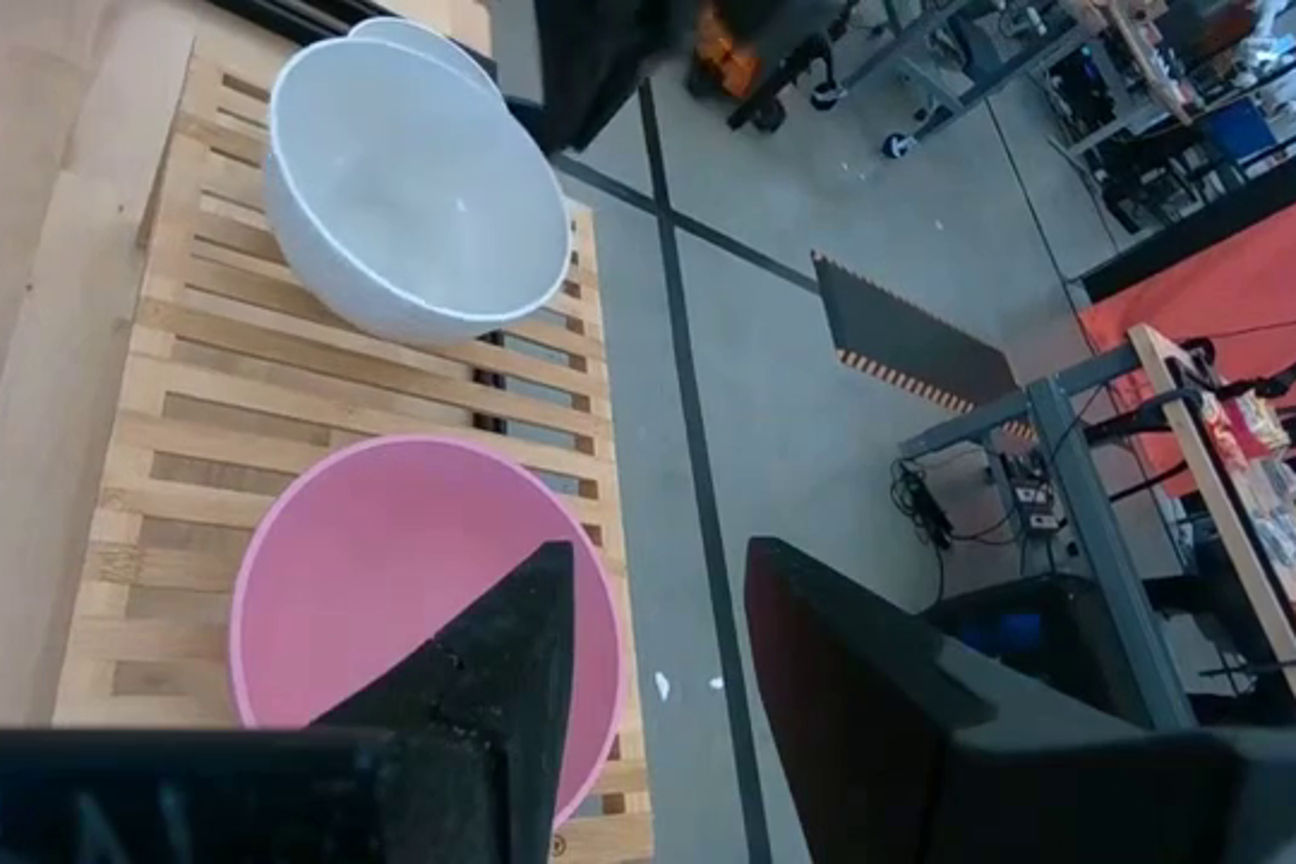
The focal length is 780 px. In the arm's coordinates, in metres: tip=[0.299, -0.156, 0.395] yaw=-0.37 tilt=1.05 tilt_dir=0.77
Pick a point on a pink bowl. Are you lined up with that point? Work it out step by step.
Pink bowl: pixel (411, 598)
Spot straight below the gripper: (135, 809)
Offset right in the picture ≈ 0.051 m
Offset up in the picture ≈ 0.066 m
Picture right, in the arm's axes = (cos(yaw), sin(yaw)) = (cos(-0.37), sin(-0.37)) = (0.932, -0.362)
Picture up, in the arm's axes = (-sin(yaw), cos(yaw)) = (0.362, 0.932)
Move = offset right × picture right + offset up × picture up = 0.051 × (0.932, -0.362) + 0.066 × (0.362, 0.932) = (0.071, 0.043) m
Goal = tip + move = (0.299, -0.156) + (0.071, 0.043) = (0.370, -0.113) m
Distance to move = √(0.071² + 0.043²) = 0.083 m
Lined up (within 0.02 m)? 0.083 ≥ 0.02, so no
